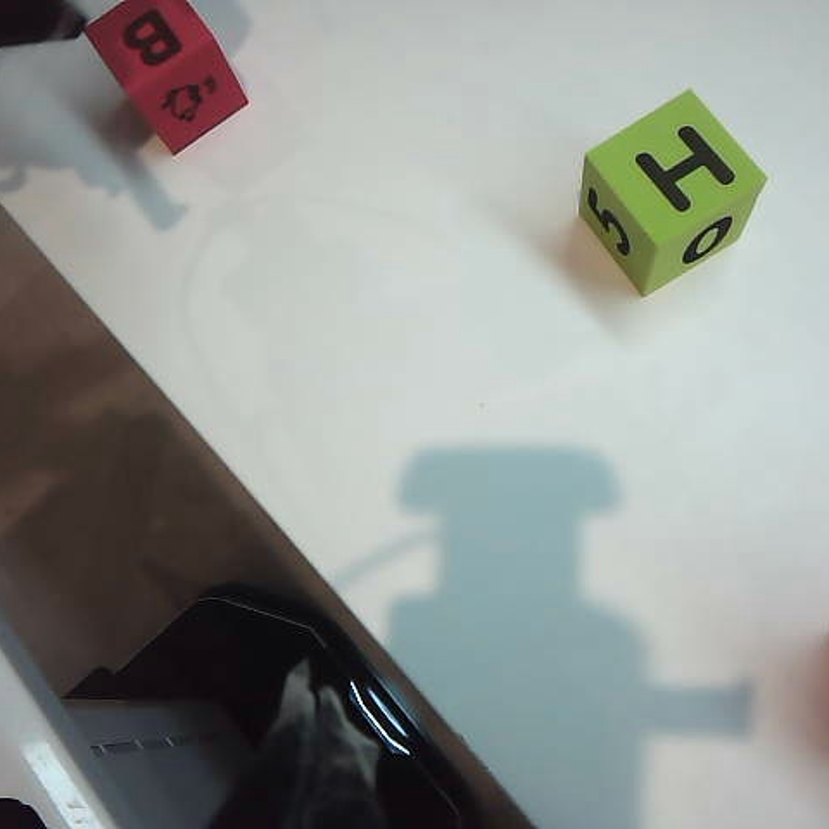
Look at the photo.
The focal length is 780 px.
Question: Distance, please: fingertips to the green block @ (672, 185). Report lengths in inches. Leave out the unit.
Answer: 10.9

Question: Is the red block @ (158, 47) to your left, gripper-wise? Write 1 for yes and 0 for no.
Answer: 1

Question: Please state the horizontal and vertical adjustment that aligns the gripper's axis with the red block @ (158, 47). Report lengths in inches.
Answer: 4.2 left and 1.3 up

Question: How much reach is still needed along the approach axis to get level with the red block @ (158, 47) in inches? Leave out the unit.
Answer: 13.6

